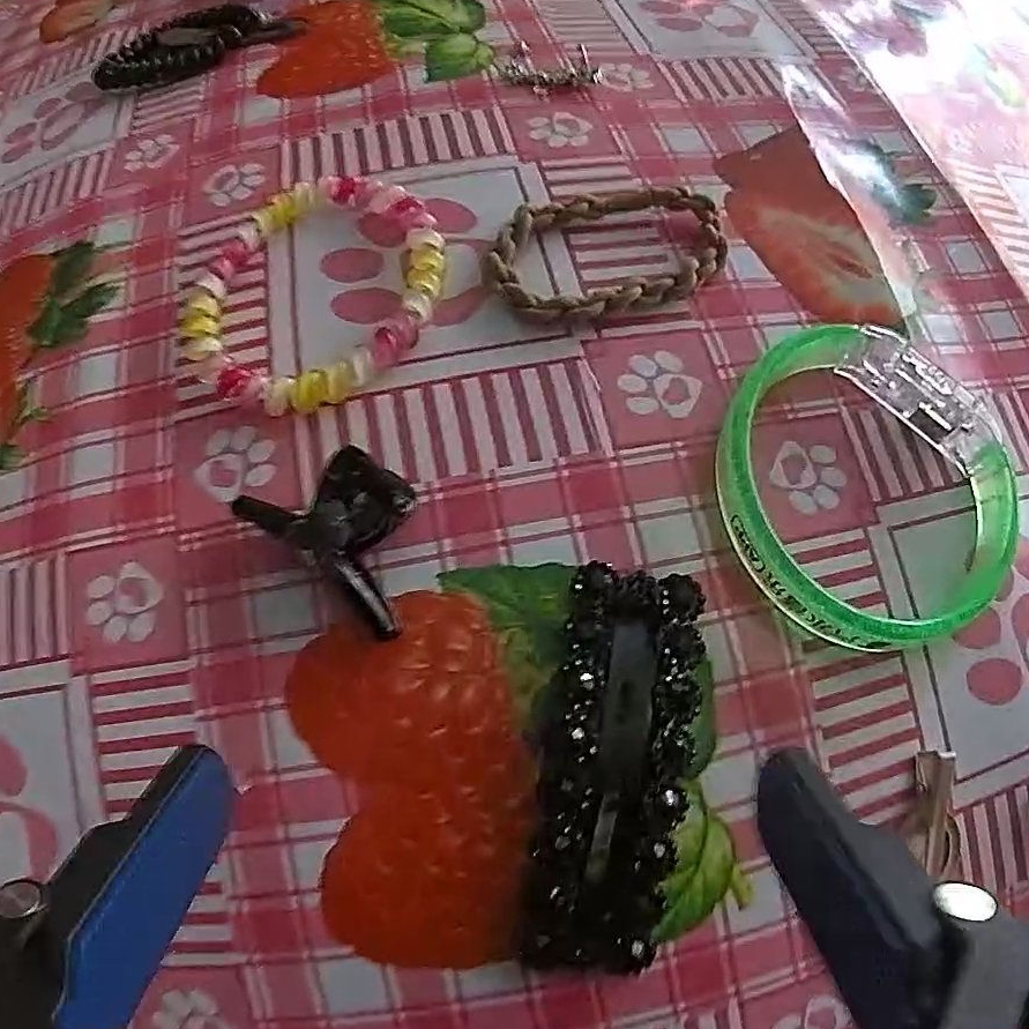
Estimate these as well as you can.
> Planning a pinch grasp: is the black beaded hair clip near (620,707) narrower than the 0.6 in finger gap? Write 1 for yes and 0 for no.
0
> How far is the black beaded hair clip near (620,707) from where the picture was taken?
The camera is 13.3 cm from the black beaded hair clip near (620,707).
